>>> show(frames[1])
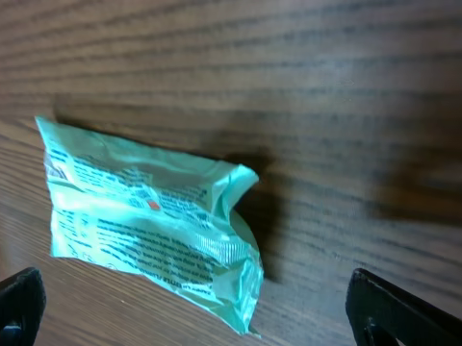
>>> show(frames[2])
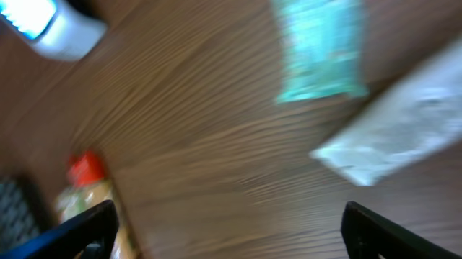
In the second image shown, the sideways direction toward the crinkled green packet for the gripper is right.
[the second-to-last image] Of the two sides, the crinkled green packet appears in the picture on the left.
